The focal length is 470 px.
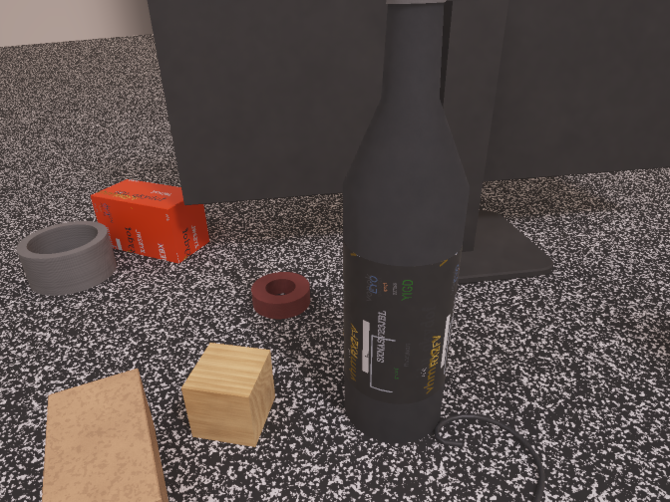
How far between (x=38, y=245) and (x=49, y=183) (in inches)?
14.13

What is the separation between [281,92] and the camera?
0.48 metres

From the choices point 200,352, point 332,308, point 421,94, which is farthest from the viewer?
point 332,308

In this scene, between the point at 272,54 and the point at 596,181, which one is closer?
the point at 272,54

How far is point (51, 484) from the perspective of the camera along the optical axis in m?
0.25

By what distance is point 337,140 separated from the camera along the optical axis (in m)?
0.51

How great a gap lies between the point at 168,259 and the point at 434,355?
0.39 m

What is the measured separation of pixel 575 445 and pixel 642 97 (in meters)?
0.41

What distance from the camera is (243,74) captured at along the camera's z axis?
46.5cm

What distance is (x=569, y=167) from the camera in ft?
1.89

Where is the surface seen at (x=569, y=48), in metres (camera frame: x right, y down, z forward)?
(0.248, -0.215, 0.507)

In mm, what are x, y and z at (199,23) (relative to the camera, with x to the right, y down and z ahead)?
(-127, -214, 438)

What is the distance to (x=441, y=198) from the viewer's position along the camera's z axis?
0.26 meters

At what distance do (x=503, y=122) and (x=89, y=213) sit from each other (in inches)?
23.99

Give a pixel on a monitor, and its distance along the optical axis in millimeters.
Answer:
(320, 95), 487 millimeters

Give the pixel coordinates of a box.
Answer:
(151, 220)

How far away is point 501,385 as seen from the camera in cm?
39.5

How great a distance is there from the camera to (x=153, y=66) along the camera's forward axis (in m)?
2.33

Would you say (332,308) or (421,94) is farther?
(332,308)
